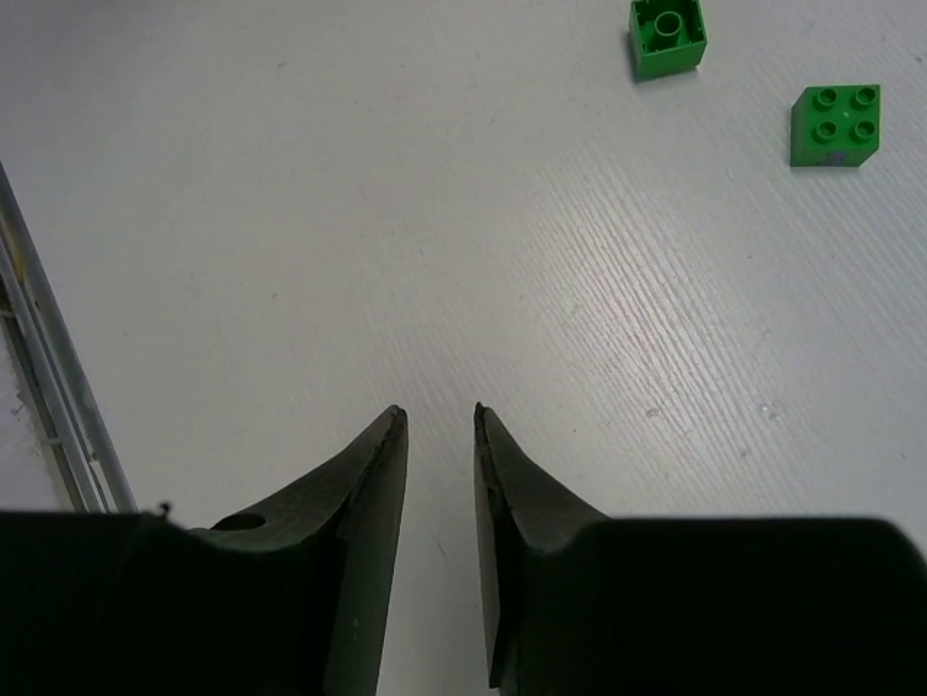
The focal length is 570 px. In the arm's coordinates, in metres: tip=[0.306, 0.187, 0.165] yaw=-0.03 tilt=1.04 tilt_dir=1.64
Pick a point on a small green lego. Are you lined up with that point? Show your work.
Small green lego: pixel (835, 119)
Spot straight below the gripper: (503, 429)
Offset right in the image ~ 0.161 m
Offset up in the image ~ 0.143 m
Image right, in the arm's axes = (cos(yaw), sin(yaw)) = (cos(-0.03), sin(-0.03)) = (1.000, -0.030)
Image up, in the arm's axes = (-sin(yaw), cos(yaw)) = (0.030, 1.000)
Move = offset right * image right + offset up * image up = 0.161 * (1.000, -0.030) + 0.143 * (0.030, 1.000) = (0.165, 0.138) m
Goal = tip + move = (0.306, 0.187) + (0.165, 0.138) = (0.471, 0.325) m
Length of the move = sqrt(0.165**2 + 0.138**2) = 0.215 m
Lined up (within 0.02 m)? 0.215 >= 0.02, so no
